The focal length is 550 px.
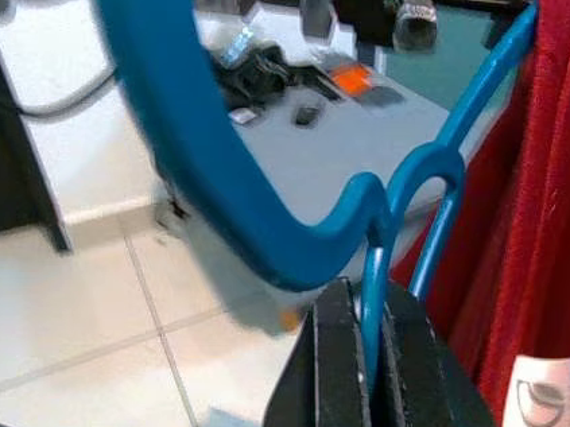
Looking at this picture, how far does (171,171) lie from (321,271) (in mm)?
22

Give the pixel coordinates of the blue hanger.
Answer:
(183, 159)

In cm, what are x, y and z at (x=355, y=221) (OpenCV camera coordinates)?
(1.0, 0.1, 7.5)

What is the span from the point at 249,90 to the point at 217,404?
0.592 metres

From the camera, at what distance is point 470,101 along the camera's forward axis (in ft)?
0.362

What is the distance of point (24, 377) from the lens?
1016mm

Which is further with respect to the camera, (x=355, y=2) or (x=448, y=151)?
(x=355, y=2)

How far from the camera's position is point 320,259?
69 millimetres

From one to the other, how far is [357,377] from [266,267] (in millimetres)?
20

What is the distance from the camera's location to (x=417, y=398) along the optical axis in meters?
0.070

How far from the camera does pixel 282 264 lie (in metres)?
0.067

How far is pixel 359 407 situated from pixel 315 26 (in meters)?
0.172

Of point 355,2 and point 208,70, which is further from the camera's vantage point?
point 355,2

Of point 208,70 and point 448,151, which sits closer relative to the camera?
point 208,70

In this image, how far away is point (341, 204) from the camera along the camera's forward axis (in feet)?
0.257

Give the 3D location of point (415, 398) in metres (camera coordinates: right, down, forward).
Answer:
(0.017, 0.024, 0.070)

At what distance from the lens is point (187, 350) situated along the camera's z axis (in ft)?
3.462

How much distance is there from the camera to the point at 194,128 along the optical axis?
0.226ft
